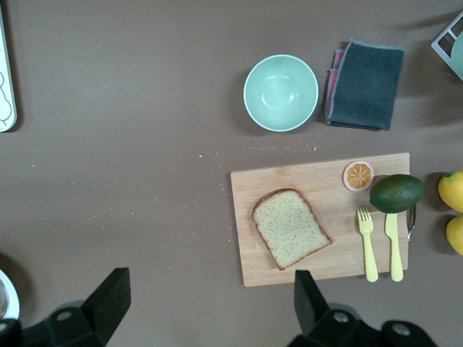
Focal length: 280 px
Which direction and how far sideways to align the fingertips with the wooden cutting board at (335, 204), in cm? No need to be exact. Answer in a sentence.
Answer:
I'd say 21 centimetres right.
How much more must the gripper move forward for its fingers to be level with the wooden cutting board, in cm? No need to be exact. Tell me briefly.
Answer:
Close to 36 centimetres.
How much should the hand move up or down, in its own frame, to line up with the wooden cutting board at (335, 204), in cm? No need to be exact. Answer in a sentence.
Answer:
Move the gripper 4 centimetres down.
